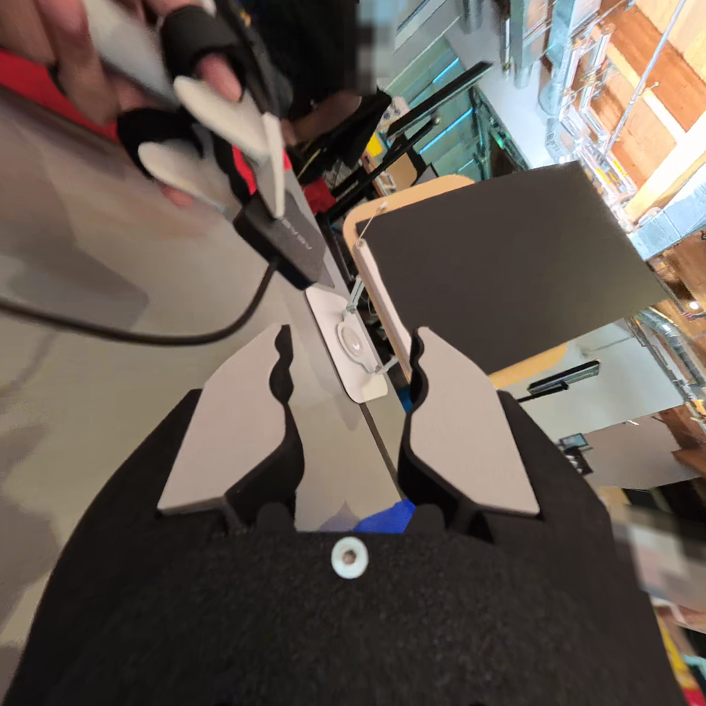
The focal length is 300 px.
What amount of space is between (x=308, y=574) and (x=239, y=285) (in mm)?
381

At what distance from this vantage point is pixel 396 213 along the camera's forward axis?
460 mm

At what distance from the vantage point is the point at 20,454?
0.162m

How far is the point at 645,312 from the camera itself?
438.5cm

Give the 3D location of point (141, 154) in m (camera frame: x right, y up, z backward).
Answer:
(-0.116, 0.109, -0.162)

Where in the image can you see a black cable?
(184, 341)

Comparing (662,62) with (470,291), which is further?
(662,62)

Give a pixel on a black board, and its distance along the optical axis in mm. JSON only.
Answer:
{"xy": [516, 259], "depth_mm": 453}

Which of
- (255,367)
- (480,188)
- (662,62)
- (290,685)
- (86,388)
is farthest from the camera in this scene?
(662,62)

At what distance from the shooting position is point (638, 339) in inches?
191.85

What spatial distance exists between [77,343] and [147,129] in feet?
0.485

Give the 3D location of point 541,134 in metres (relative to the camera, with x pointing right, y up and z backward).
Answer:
(2.800, 3.236, -4.392)

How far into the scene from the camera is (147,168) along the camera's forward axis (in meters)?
0.179

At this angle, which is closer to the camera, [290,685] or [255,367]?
[290,685]

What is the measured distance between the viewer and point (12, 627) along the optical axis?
13.5 cm

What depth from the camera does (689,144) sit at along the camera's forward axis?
8.213 feet

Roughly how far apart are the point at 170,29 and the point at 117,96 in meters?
0.051

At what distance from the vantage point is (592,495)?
63 mm

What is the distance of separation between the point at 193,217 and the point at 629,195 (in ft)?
17.786
